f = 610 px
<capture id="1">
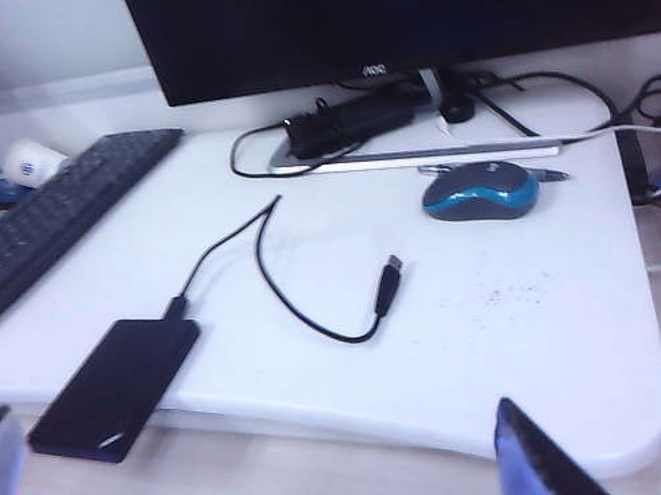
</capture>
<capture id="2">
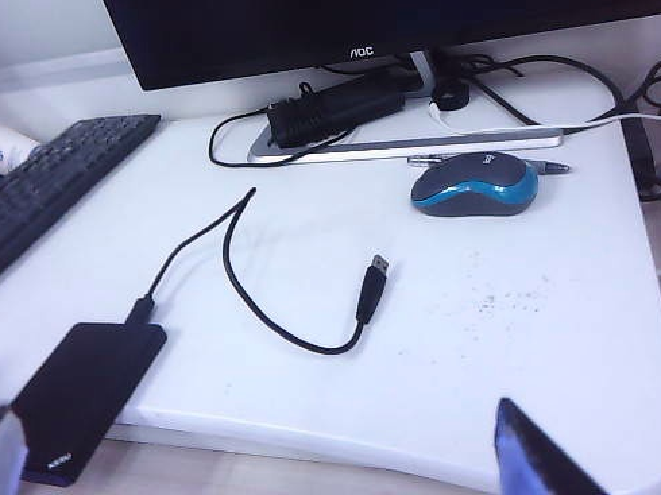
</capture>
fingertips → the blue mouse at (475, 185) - 38.5 cm
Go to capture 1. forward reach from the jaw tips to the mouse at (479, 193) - 35.8 cm
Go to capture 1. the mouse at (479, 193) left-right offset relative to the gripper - Right 13.4 cm
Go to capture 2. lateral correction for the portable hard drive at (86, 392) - Left
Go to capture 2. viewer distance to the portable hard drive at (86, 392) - 39.9 cm
